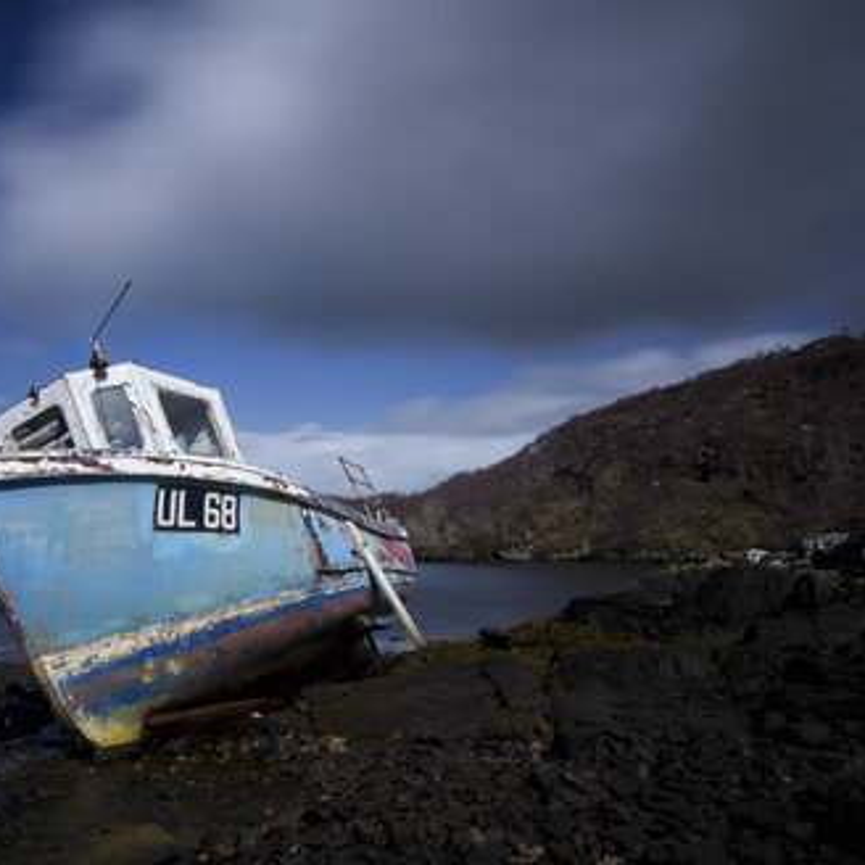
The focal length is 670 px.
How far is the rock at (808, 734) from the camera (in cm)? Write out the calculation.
Edge pixels: (784, 734), (832, 734)
True size ≈ 37.9 cm
Size in pixels = 832 - 784 = 48 px
Depth = focal length · true size / size in pixels = 670 · 37.9 / 48 = 529.0 cm
